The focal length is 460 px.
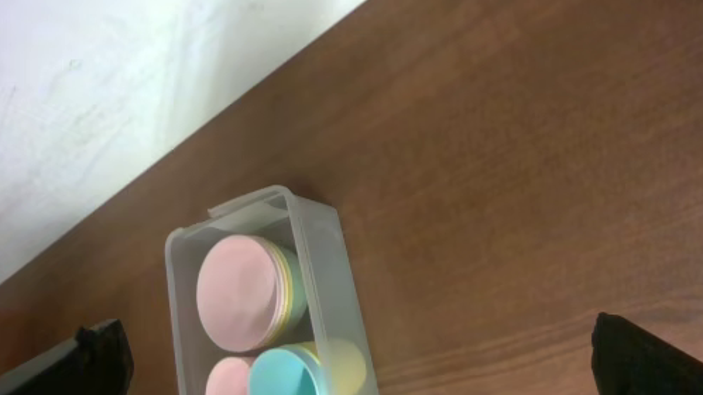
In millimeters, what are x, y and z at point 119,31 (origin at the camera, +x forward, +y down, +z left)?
(459, -170, 238)

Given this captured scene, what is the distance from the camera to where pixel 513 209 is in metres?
0.414

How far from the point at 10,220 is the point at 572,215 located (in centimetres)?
81.4

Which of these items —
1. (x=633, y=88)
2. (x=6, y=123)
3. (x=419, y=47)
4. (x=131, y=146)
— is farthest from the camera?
(x=131, y=146)

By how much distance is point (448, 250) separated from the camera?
1.451 ft

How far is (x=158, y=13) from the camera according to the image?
454mm

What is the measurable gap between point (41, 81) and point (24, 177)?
218 millimetres

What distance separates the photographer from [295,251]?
0.512m

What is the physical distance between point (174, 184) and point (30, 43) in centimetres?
27.9

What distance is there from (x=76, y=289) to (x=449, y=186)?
67.9cm

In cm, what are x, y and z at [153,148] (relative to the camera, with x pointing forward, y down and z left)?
(67.4, -7.3, 29.4)

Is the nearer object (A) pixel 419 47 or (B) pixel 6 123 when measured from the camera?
(A) pixel 419 47

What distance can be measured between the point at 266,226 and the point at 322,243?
0.331ft

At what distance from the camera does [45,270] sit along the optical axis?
851mm

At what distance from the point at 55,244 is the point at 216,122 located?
0.453m

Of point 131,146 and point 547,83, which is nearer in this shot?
point 547,83

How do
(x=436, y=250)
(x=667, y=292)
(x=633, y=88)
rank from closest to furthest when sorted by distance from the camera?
(x=667, y=292) → (x=633, y=88) → (x=436, y=250)

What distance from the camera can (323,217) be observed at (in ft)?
1.565

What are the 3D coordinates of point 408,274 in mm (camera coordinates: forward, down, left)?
(461, 76, -57)

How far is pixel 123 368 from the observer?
95 millimetres

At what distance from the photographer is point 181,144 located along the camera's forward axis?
0.680 meters

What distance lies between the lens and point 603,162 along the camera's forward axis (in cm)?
37.9

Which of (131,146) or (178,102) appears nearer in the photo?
(178,102)
